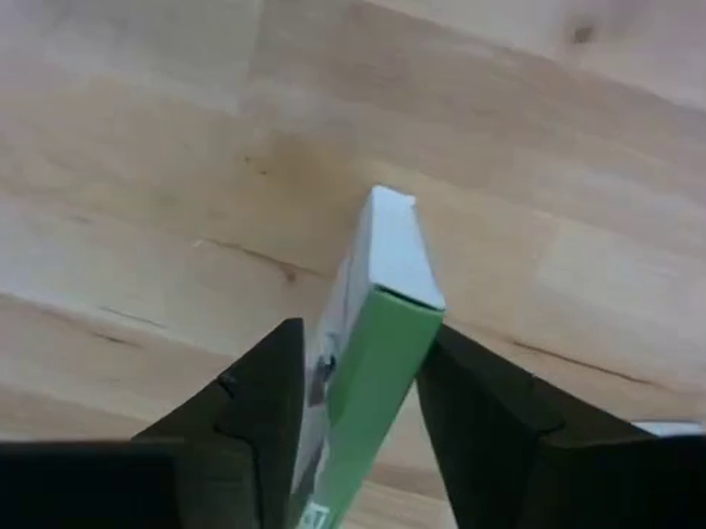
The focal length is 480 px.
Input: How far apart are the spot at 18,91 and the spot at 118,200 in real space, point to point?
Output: 0.046 metres
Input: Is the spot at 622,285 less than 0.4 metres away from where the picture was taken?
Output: yes
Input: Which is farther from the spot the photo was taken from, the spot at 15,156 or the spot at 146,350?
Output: the spot at 146,350
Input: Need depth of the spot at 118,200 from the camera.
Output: 0.164 metres
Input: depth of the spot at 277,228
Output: 0.167 metres
